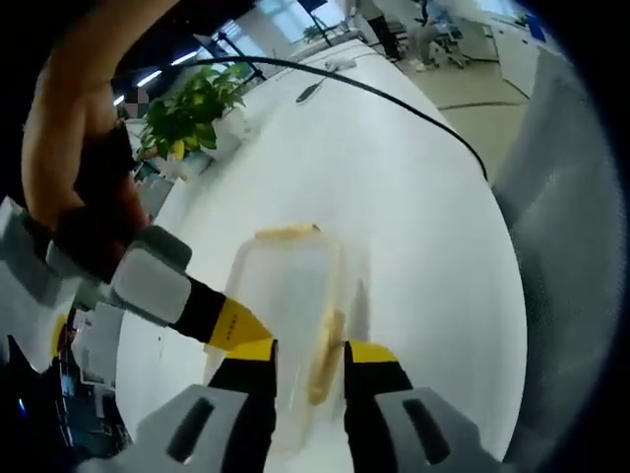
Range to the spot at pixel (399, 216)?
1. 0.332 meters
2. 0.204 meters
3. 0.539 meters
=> 2. 0.204 meters
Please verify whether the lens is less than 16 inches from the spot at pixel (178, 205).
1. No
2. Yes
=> 1. No
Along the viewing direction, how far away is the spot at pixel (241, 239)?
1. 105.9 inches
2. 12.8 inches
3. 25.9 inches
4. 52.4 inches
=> 2. 12.8 inches
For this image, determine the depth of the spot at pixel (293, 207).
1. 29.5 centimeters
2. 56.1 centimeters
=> 1. 29.5 centimeters
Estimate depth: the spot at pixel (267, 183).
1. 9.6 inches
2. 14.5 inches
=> 2. 14.5 inches
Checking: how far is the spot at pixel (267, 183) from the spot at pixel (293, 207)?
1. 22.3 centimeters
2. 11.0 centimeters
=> 2. 11.0 centimeters
